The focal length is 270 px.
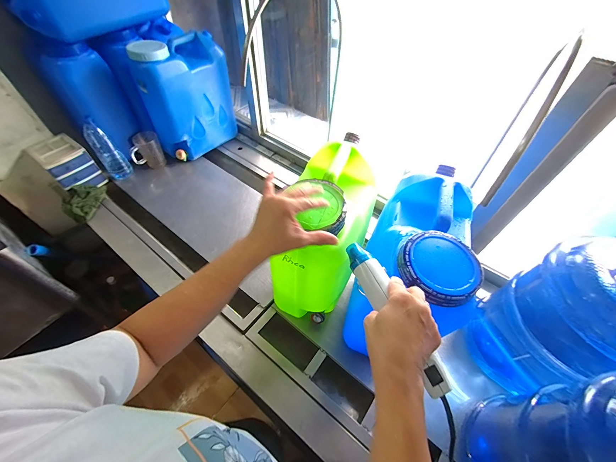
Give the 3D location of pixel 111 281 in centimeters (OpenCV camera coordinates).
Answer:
(-90.8, 23.5, 124.3)

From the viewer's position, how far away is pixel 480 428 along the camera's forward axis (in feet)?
1.933

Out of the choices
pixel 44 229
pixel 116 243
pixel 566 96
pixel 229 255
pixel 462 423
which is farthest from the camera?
pixel 44 229

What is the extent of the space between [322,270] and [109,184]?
3.525ft

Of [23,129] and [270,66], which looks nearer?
[23,129]

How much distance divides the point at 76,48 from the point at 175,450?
3.920 feet

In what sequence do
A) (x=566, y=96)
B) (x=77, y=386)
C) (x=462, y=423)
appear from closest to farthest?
(x=77, y=386)
(x=566, y=96)
(x=462, y=423)

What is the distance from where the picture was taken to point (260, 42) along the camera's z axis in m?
1.030

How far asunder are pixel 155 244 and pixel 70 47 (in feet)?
2.271

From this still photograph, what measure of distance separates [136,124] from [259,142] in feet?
1.654

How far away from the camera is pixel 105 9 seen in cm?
86.4

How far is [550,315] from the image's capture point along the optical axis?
50.8 cm

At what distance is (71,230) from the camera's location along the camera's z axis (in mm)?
1248

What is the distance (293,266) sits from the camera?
1.712ft

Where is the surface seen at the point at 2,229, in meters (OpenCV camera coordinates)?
(-1.051, -0.005, 0.926)

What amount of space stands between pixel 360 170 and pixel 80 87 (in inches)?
40.19

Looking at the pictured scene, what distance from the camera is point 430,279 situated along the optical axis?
1.297 feet

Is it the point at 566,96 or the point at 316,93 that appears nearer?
the point at 566,96

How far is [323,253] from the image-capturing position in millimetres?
474

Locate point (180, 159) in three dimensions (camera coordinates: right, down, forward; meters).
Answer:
(-0.559, -0.313, 1.183)

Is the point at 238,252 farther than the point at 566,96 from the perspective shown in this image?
No

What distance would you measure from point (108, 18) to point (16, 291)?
0.915 metres

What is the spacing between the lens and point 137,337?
1.110 ft
